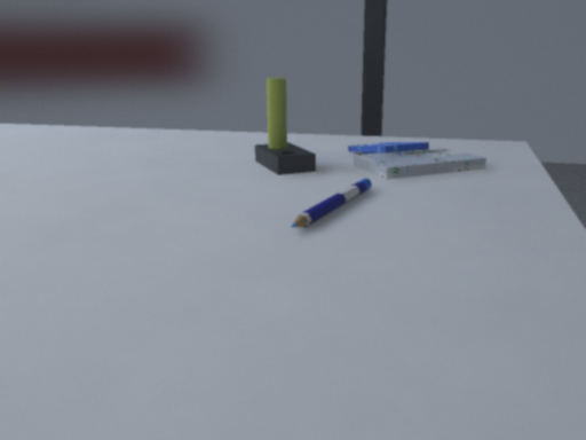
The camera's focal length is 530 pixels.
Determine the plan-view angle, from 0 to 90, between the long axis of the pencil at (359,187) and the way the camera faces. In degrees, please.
approx. 29°
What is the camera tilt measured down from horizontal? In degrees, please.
approx. 18°
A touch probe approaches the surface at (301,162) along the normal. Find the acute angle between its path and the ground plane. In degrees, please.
approx. 0°
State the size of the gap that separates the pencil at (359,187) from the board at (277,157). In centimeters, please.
approx. 7.3 centimeters
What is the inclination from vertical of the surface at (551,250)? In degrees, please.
approx. 90°
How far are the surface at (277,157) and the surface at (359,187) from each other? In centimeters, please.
approx. 9.9 centimeters
